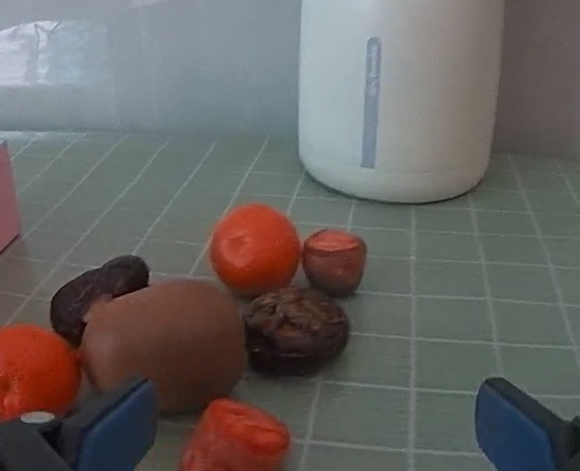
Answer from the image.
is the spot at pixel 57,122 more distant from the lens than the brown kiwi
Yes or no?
yes
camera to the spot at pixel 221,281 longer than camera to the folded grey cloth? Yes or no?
I can't spot any folded grey cloth.
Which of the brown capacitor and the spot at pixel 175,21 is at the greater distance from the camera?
I can't see the brown capacitor here.
